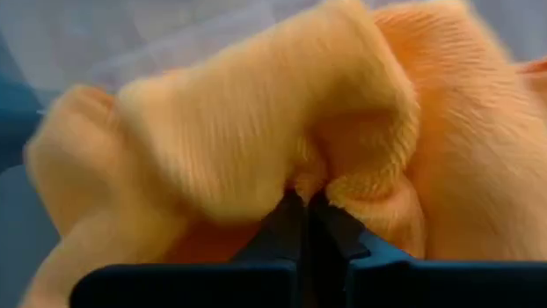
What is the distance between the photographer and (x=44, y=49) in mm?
209

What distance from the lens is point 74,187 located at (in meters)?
0.10

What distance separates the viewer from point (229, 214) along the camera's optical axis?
90 mm

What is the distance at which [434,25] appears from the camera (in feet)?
0.33

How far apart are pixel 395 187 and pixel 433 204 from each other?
0.01 metres

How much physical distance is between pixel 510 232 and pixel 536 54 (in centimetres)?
15.1

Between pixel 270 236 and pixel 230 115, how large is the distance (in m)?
0.04

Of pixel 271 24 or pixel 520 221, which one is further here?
pixel 271 24

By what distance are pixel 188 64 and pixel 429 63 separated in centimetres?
15.4

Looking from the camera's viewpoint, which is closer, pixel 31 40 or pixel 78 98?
pixel 78 98

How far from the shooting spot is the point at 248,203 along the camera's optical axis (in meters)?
0.09

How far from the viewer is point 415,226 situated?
9.5 cm

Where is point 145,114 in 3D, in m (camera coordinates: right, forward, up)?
(-0.040, 0.090, 0.012)

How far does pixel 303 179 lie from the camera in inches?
3.93

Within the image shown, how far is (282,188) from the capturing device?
97 mm

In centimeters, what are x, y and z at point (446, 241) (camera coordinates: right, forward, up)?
(5.9, 9.5, -3.0)

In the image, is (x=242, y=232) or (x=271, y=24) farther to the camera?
(x=271, y=24)
